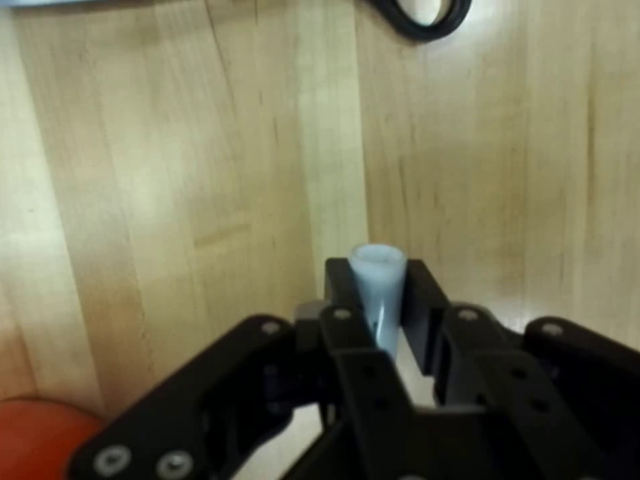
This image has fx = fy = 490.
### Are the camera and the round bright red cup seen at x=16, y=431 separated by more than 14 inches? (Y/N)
N

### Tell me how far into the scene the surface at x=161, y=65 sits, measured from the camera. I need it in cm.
19.6 centimeters

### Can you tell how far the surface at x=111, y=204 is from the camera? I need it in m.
0.205 meters

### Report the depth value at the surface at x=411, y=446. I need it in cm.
7.6 centimeters

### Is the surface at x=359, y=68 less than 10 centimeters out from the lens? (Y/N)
N

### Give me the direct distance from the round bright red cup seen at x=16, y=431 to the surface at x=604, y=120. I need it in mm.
279 millimeters

